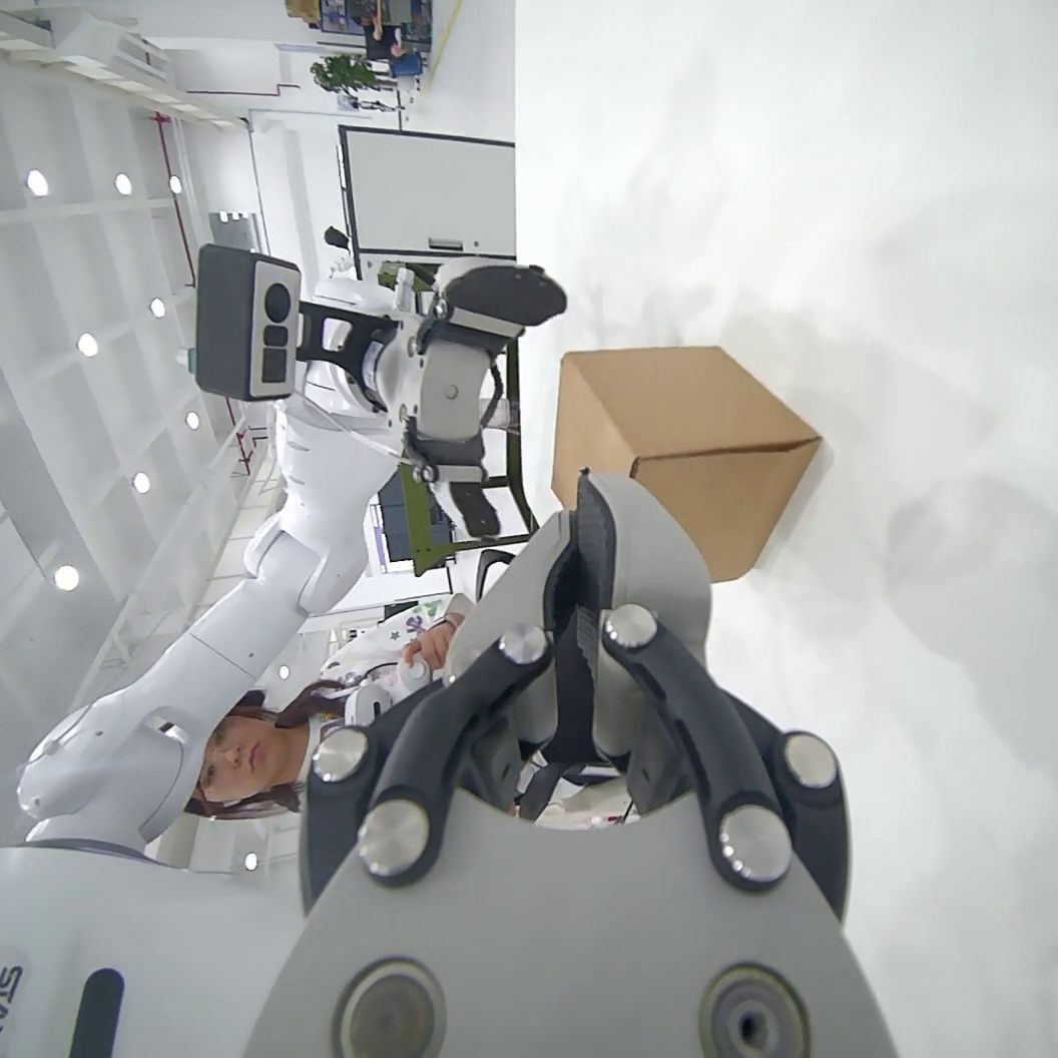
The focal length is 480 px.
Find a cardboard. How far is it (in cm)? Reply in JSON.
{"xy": [722, 453], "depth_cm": 17.2}
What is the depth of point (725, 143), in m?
0.20
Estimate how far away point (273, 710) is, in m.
0.85
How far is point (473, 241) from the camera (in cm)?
131.8
